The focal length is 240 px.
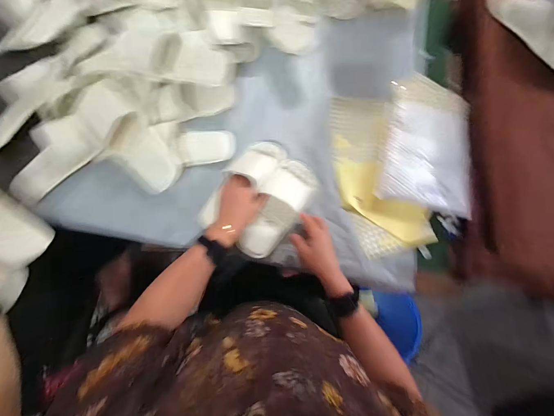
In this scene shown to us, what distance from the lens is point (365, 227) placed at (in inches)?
21.69

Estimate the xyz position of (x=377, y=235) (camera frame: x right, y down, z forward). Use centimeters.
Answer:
(23.0, 6.3, 55.1)

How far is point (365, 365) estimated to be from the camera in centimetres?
42.1

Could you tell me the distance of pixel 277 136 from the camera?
604 millimetres

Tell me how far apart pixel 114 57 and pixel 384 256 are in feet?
2.526

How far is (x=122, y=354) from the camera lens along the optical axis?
0.297m

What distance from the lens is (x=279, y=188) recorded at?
535 mm

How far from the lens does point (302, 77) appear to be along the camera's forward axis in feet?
1.977

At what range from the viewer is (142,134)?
523 mm

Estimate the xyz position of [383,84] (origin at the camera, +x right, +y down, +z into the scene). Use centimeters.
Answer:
(28.1, -32.3, 63.1)

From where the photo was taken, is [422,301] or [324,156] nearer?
[324,156]

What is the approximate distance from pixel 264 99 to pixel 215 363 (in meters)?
0.564

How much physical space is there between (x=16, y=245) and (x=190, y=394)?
0.459m

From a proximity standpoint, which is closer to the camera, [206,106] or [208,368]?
[208,368]

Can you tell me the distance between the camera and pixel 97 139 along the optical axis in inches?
20.55

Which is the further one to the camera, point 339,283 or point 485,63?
point 485,63

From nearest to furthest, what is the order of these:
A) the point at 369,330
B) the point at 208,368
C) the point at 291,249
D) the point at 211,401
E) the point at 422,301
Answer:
the point at 211,401
the point at 208,368
the point at 369,330
the point at 291,249
the point at 422,301

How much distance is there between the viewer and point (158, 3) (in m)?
0.644

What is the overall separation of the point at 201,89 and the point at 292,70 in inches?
9.06

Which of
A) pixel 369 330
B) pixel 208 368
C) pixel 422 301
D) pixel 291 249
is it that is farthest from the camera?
pixel 422 301

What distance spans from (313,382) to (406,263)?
0.390 m

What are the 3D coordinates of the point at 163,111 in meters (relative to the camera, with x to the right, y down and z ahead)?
(-0.259, -0.222, 0.550)

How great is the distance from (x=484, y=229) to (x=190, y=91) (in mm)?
713
